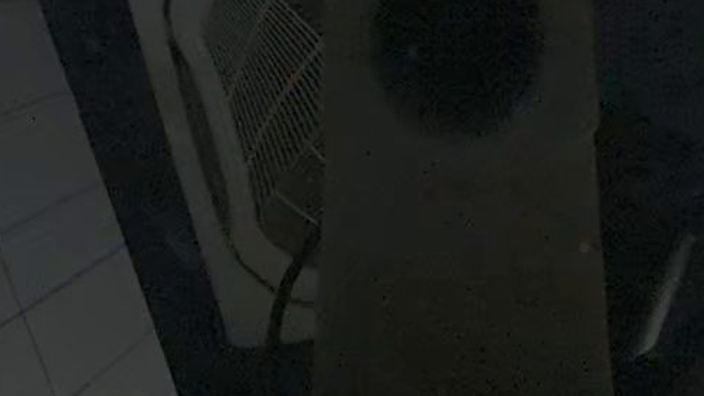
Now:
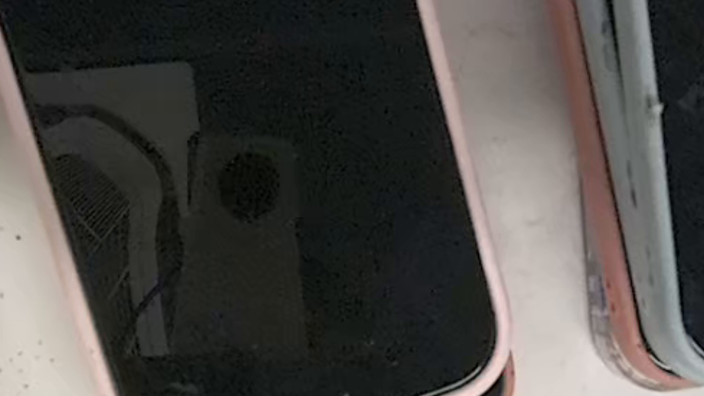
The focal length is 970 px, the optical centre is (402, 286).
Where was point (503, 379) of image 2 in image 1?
moved
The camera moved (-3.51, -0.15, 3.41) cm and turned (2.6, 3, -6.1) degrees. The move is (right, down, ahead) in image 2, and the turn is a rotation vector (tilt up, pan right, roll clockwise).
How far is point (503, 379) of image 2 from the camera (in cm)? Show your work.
Same point in image 1: it moved, so can't triangulate
Depth: about 18.7 cm
